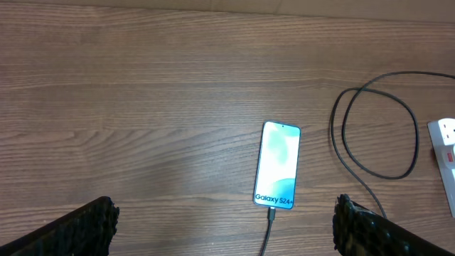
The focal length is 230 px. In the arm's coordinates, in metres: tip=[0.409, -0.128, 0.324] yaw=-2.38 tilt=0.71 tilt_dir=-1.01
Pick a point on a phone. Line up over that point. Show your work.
Phone: pixel (280, 141)
Where the gripper would land: (196, 189)
Offset right in the picture ≈ 0.156 m
Offset up in the picture ≈ 0.091 m
Picture right, in the arm's axes = (cos(yaw), sin(yaw)) = (cos(-2.38), sin(-2.38)) = (-0.724, -0.690)
Picture up, in the arm's axes = (-sin(yaw), cos(yaw)) = (0.690, -0.724)
Move = offset right × picture right + offset up × picture up = 0.156 × (-0.724, -0.690) + 0.091 × (0.690, -0.724) = (-0.050, -0.174) m
Target = tip + move = (0.409, -0.128) + (-0.050, -0.174) = (0.359, -0.302) m
Length of the move = √((-0.050)² + (-0.174)²) = 0.181 m
Lined up before moving (within 0.02 m)? 0.181 ≥ 0.02, so no
